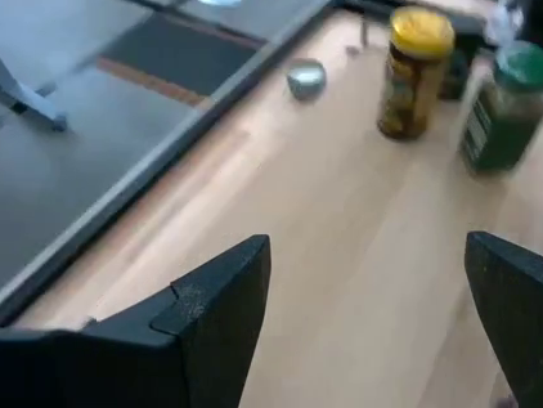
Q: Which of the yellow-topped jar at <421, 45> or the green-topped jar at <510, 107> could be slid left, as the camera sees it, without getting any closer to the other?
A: the yellow-topped jar
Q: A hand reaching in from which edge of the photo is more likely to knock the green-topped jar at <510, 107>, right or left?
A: right
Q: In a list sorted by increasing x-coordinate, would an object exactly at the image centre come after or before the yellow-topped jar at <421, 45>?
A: before
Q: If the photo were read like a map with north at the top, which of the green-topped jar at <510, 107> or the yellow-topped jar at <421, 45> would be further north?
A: the yellow-topped jar
